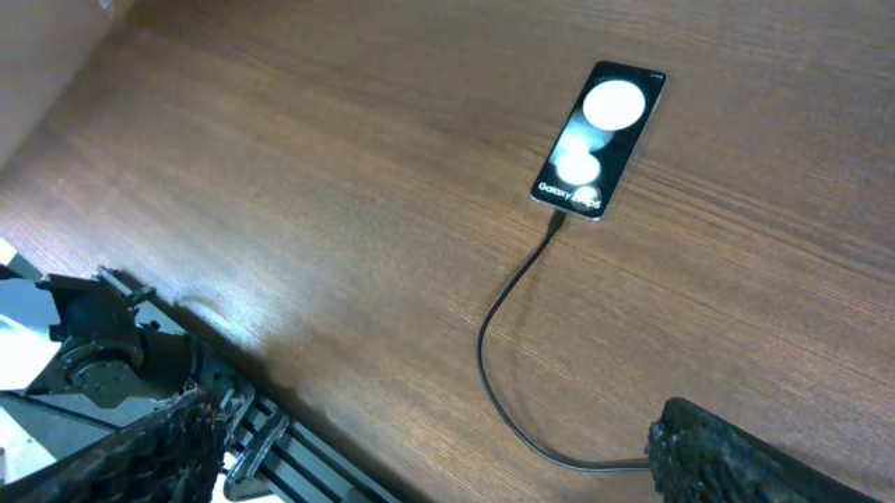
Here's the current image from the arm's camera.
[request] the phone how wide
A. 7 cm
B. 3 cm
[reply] A
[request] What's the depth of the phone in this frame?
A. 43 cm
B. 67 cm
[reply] A
